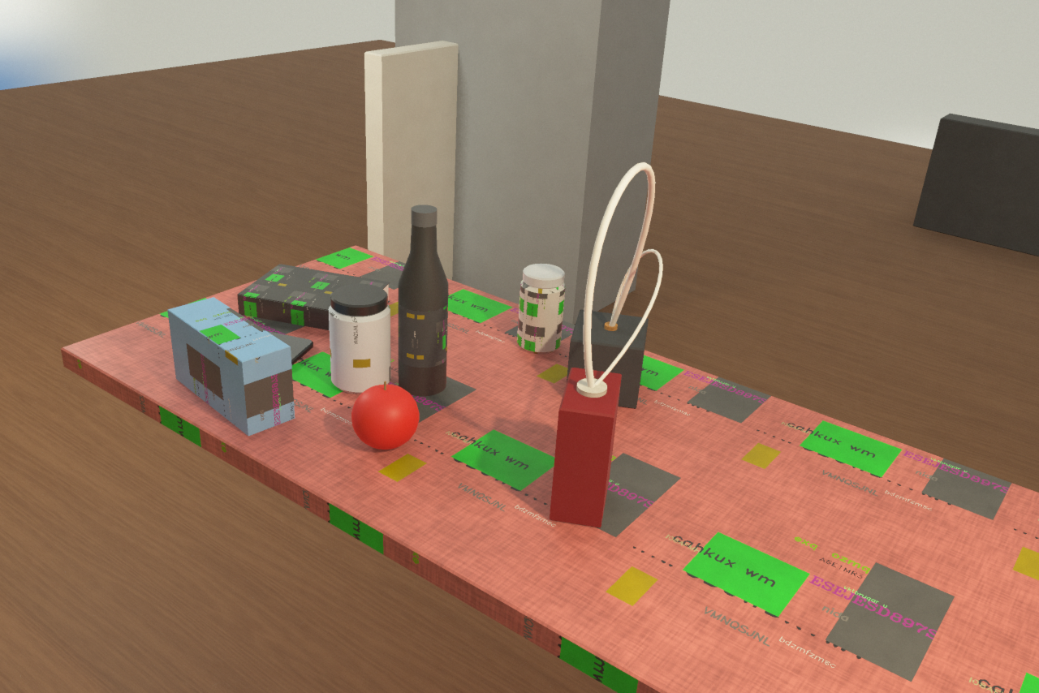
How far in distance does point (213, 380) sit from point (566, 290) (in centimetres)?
176.8

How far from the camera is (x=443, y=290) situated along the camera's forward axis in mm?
1110

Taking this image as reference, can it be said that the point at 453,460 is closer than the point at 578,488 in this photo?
No

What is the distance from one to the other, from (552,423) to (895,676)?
0.47 meters

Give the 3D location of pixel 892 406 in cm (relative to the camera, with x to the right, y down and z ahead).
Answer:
(98.1, 15.7, 247.5)

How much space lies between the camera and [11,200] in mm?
3506

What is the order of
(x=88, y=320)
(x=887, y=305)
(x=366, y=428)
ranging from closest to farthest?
(x=366, y=428)
(x=88, y=320)
(x=887, y=305)

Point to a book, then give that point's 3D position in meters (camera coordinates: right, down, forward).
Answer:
(296, 295), at (-0.314, -0.072, 1.328)

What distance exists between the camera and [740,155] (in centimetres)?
466.7

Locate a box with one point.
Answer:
[232, 364]

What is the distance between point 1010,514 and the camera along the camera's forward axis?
1.01 metres

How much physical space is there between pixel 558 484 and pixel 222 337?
0.42m

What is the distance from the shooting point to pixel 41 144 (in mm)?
4171

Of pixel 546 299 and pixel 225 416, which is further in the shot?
pixel 546 299

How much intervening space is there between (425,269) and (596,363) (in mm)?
235

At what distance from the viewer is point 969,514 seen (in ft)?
3.28

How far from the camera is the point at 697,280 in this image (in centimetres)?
317.8

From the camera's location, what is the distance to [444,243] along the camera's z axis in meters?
2.95

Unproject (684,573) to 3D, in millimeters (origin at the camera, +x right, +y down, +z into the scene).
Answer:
(156, 215, 891)
